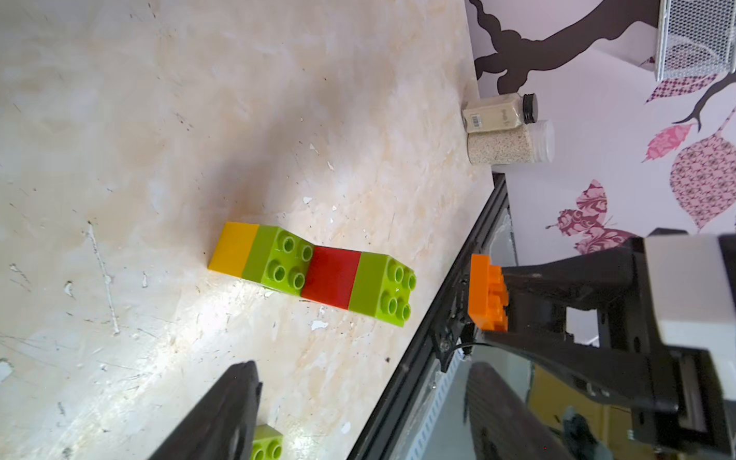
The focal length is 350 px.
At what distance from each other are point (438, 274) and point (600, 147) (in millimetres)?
398

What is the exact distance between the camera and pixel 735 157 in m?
0.55

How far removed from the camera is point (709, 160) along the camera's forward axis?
1.857 feet

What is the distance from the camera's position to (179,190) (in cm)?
20.9

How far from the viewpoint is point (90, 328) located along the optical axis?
18.0 cm

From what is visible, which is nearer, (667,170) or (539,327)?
(539,327)

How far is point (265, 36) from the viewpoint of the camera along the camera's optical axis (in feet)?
0.81

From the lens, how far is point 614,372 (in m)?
0.19

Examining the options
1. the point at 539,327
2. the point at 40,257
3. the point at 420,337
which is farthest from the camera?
the point at 420,337

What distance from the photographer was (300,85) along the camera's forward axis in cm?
28.1

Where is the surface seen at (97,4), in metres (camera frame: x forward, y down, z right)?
(0.164, -0.110, -0.142)

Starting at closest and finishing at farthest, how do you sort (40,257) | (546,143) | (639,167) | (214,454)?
(214,454) < (40,257) < (546,143) < (639,167)

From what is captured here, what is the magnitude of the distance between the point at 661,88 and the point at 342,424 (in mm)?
652

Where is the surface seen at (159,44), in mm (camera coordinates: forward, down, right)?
(190, -103, -124)

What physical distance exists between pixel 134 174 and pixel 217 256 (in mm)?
68

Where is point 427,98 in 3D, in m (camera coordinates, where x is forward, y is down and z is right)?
(0.466, -0.172, 0.082)

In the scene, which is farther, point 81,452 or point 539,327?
point 539,327

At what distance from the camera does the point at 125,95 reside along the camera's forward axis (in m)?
0.18

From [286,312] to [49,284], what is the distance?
15.4 centimetres

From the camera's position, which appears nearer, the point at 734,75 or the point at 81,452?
the point at 81,452

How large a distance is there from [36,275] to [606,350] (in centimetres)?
28.2

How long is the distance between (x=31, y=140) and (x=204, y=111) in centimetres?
8.8

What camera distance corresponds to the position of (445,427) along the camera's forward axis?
54.2 cm
